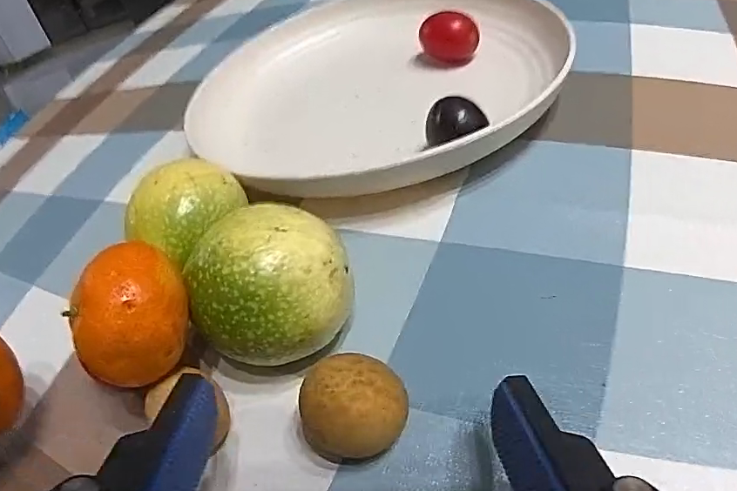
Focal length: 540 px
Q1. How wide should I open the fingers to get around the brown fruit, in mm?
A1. 28

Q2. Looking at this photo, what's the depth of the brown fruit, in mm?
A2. 128

